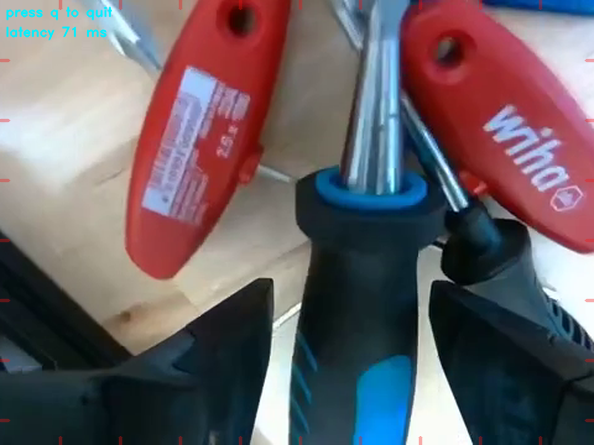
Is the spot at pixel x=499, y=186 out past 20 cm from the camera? No
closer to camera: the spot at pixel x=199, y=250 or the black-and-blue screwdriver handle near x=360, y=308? The black-and-blue screwdriver handle near x=360, y=308
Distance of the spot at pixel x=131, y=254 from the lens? Around 10.3 cm
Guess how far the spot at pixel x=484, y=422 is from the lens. Around 7.5 cm
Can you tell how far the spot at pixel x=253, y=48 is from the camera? Around 7.7 cm
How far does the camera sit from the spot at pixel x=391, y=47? Around 7.5 cm
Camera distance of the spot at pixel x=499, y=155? Around 8.5 cm
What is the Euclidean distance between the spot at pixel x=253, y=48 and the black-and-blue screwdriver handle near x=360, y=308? Around 5.7 cm
